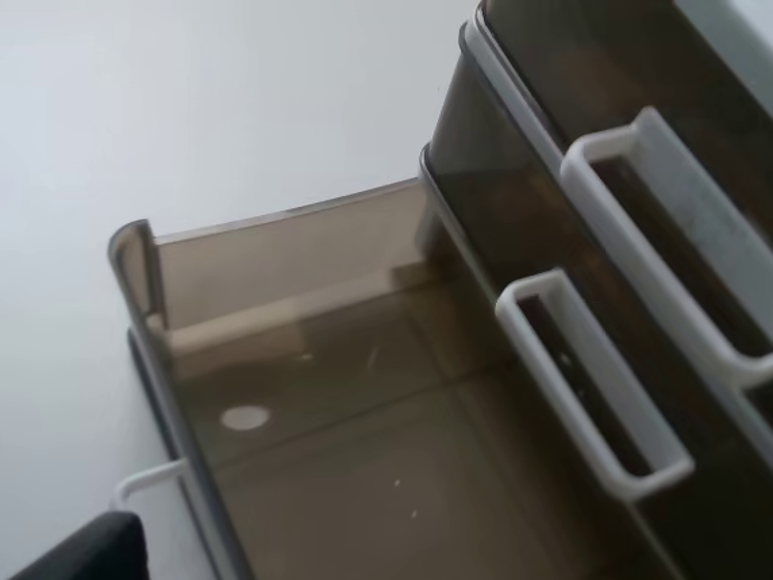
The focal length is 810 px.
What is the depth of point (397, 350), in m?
0.484
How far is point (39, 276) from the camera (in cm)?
45.5
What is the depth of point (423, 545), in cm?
42.7
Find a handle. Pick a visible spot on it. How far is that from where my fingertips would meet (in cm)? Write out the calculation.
Where the fingertips would meet: at (461, 539), depth ≈ 12.0 cm
Handle: at (646, 426), depth ≈ 32.3 cm
Ahead = object depth − fingertip depth = 32.3 − 12.0 = 20.3 cm
Right of the fingertips ≈ 8.1 cm
Down from the fingertips ≈ 0.7 cm
Straight-line distance = √(ahead² + right² + down²) = √(20.3² + 8.1² + 0.7²) = 21.9 cm
